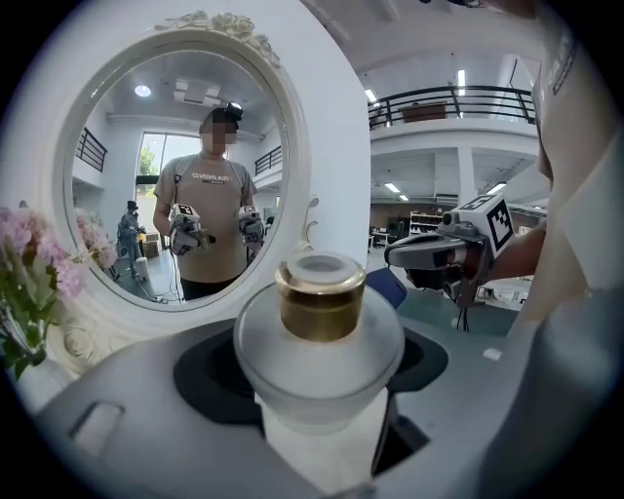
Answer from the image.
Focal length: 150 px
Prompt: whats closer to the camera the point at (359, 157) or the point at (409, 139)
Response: That would be the point at (359, 157).

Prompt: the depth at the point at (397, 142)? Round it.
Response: Roughly 200cm.

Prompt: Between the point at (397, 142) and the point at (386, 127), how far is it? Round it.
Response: It's about 34cm.

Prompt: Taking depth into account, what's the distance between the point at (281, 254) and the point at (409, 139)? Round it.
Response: roughly 288cm

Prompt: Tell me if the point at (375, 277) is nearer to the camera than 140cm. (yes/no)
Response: Yes

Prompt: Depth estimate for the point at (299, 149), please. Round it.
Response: 31cm from the camera.

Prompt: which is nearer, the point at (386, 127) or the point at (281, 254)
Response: The point at (281, 254), it seems.

